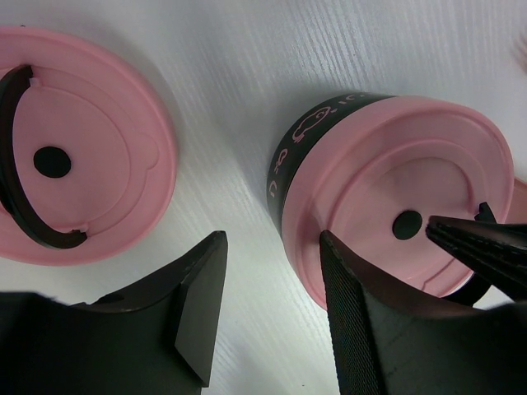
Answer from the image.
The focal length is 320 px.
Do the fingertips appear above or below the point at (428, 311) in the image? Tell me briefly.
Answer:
In the image, the fingertips are above the point at (428, 311).
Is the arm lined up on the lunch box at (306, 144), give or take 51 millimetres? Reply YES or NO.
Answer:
YES
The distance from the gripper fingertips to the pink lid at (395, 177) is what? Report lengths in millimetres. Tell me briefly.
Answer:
64 millimetres from the fingertips.
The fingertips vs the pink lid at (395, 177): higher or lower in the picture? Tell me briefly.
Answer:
The fingertips are lower in the picture.
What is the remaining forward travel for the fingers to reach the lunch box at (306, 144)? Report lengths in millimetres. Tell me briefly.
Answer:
Estimated 43 millimetres.
